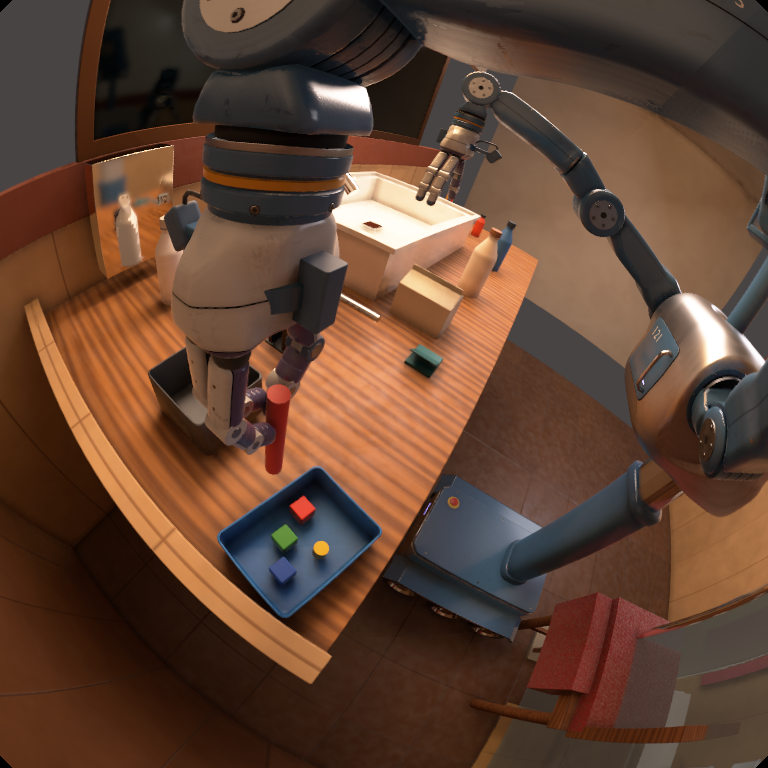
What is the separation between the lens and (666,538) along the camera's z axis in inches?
60.96

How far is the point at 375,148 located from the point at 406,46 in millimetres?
1442

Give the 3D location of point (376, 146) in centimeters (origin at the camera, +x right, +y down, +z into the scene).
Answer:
(-3.4, -106.1, 116.9)

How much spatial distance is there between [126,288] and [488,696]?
1.814 metres

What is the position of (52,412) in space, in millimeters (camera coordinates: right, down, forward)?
(-912, 78, 546)

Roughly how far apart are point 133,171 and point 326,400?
2.022ft

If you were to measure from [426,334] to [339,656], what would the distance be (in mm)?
1121

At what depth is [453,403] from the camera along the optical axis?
0.599 meters

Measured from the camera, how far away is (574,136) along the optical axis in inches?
81.89

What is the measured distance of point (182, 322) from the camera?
11.2 centimetres

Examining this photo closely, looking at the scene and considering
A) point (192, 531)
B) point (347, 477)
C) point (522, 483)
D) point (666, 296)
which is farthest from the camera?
point (522, 483)

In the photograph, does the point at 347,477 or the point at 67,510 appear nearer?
the point at 347,477

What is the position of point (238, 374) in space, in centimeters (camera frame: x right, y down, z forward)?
(-6.5, -0.4, 13.5)

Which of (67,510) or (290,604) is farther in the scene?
(67,510)

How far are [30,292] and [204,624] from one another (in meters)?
1.134

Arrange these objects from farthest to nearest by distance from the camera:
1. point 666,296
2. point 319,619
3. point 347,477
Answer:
point 666,296
point 347,477
point 319,619

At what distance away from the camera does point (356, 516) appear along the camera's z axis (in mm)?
385

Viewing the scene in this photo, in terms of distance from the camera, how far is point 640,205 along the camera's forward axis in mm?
2103

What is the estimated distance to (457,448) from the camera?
164.8cm

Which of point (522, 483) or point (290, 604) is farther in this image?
point (522, 483)

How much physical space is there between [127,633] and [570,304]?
422.7 cm

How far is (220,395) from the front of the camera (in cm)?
13.8

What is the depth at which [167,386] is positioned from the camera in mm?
411
